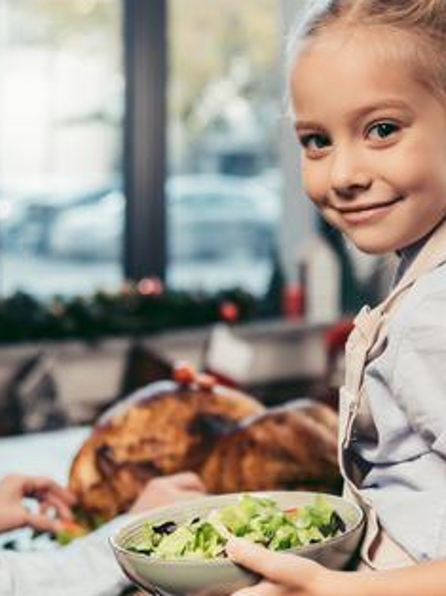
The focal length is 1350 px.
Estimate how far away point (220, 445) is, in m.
1.919
